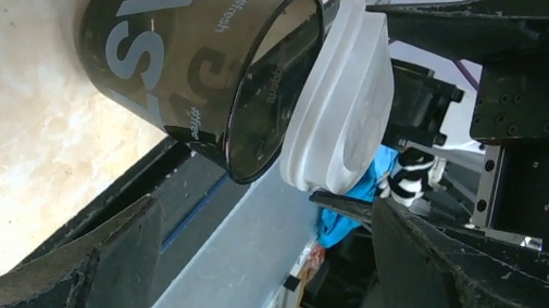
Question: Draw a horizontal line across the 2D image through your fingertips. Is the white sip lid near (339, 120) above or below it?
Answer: The white sip lid near (339, 120) appears above the fingertips in the 2D image.

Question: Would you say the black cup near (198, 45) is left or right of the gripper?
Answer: The black cup near (198, 45)? left.

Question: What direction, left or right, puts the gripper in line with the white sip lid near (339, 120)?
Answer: Should be right.

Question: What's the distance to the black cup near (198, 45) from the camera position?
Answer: The black cup near (198, 45) sits about 17.3 cm away.

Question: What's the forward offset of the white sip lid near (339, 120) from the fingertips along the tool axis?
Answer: About 2.9 cm.

